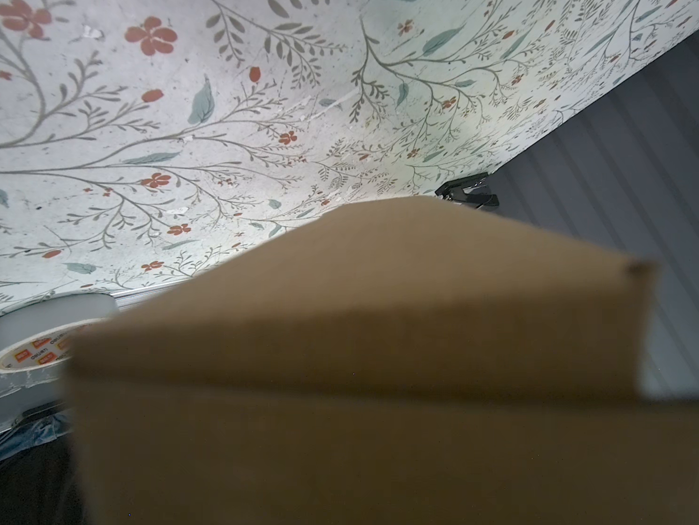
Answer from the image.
[request] Would you say pixel <26, 279> sits under 0.34 m away from the camera?
[reply] yep
[request] Taking 0.36 m as the threshold, is pixel <332, 136> beyond it from the camera?
[reply] nope
[request] If I drew a straight line from pixel <582, 15> to pixel <26, 279>, how long would it be? No need to be exact. Tell me briefly.
[reply] Straight-line distance, pixel <582, 15> to pixel <26, 279>: 0.48 m.
[request] How far is pixel <332, 136> from pixel <85, 83>? No need to be exact. Use a full sentence.
[reply] Measured point to point, pixel <332, 136> and pixel <85, 83> are 0.15 m apart.
[request] Quick one: pixel <169, 122> or pixel <85, 83>, which is farther out from the camera? Use a full sentence.
[reply] Comparing pixel <169, 122> and pixel <85, 83>, the more distant object is pixel <169, 122>.
[request] Estimate how far from the lens pixel <249, 144> is. No need to be exact. Use a full sentence.
[reply] The camera depth at pixel <249, 144> is 0.22 m.
[request] Assess if pixel <310, 74> is at a larger distance from the camera than pixel <582, 15>.
[reply] nope
